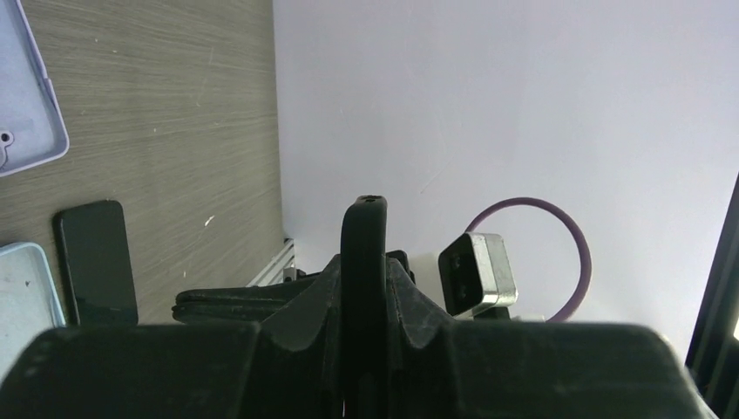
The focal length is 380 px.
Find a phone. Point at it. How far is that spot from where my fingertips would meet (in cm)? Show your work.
Where the fingertips would meet: pixel (361, 257), depth ≈ 14.9 cm
Phone: pixel (88, 224), depth ≈ 35.4 cm
Forward = object depth − fingertip depth = 35.4 − 14.9 = 20.5 cm
Right of the fingertips ≈ -26.4 cm
Down from the fingertips ≈ -0.5 cm
Distance = √(forward² + right² + down²) = √(20.5² + (-26.4)² + (-0.5)²) = 33.4 cm
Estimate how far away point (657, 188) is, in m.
0.76
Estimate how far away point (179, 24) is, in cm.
47.4
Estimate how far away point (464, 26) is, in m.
0.73
